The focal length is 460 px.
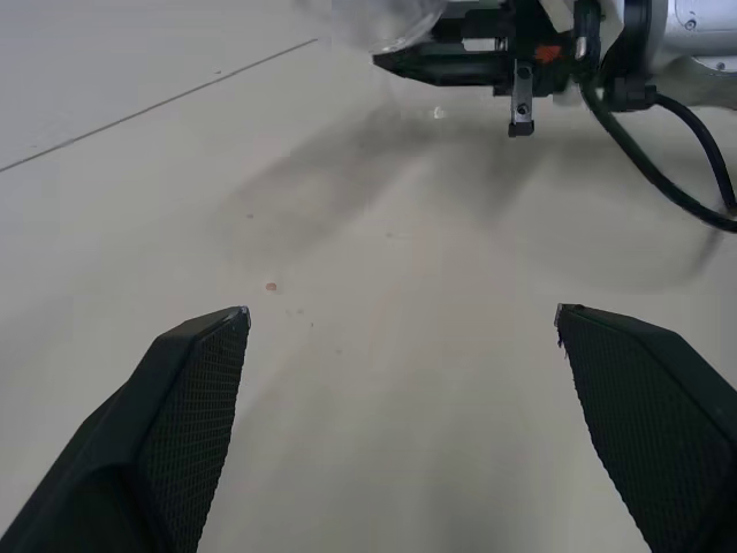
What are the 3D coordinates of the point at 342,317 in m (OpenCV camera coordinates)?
(-0.011, 0.016, 0.194)

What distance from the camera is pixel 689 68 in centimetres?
20.7

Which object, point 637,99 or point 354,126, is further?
point 354,126

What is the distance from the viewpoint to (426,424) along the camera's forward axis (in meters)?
0.154

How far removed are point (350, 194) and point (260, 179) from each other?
53 mm

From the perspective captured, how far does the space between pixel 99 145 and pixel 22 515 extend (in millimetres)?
271

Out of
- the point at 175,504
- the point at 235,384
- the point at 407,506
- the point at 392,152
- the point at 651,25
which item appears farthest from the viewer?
the point at 392,152

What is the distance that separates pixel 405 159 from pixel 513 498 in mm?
206

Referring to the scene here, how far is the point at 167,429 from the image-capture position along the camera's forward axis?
0.063 metres

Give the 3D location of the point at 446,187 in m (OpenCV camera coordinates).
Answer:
(0.045, -0.053, 0.262)

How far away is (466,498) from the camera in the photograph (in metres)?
0.131

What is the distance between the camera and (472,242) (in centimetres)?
23.0

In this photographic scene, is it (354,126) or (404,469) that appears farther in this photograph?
(354,126)

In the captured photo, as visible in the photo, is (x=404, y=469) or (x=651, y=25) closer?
(x=404, y=469)

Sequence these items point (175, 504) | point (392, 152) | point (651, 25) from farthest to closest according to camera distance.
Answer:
point (392, 152) → point (651, 25) → point (175, 504)

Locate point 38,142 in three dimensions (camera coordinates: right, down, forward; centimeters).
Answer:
(-19.6, -8.2, 26.8)

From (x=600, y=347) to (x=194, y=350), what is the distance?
0.074 metres

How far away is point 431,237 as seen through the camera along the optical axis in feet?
0.762

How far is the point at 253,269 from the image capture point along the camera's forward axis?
0.212 meters

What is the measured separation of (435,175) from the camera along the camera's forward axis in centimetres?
27.0

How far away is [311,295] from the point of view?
203mm

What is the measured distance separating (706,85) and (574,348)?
19.9 centimetres
